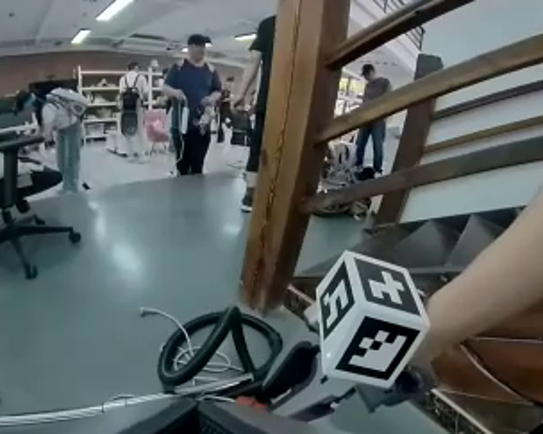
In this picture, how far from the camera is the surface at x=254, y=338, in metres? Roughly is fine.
0.93 metres
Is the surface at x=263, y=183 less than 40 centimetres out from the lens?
no
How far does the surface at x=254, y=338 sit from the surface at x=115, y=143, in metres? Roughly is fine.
5.36 metres
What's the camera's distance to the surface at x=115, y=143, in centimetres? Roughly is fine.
488 centimetres
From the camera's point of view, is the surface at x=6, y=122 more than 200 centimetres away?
yes
